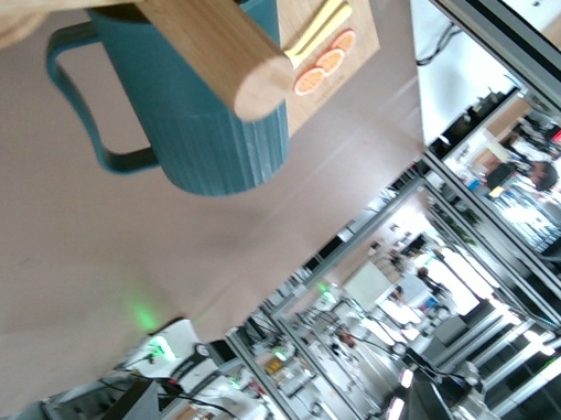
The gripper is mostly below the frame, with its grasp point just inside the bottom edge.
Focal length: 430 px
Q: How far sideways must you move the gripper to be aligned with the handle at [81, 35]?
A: Left 11.2cm
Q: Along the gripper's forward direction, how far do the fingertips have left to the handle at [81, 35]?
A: 7.5cm
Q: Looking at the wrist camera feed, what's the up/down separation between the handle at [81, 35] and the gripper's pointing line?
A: Up 16.7cm
